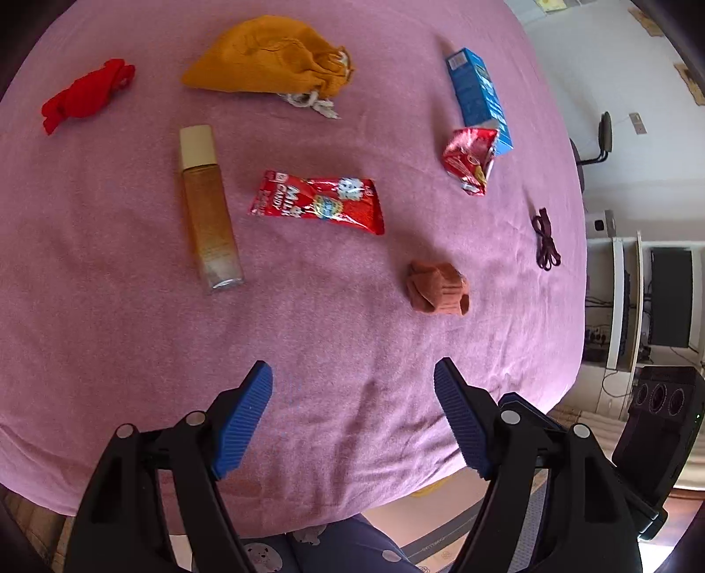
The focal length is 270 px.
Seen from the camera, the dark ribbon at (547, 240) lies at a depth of 37.6 cm.
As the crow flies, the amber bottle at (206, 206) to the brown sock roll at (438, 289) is 18.8 cm.
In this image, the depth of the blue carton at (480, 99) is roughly 26.7 cm.
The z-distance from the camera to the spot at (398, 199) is 24.8 cm.
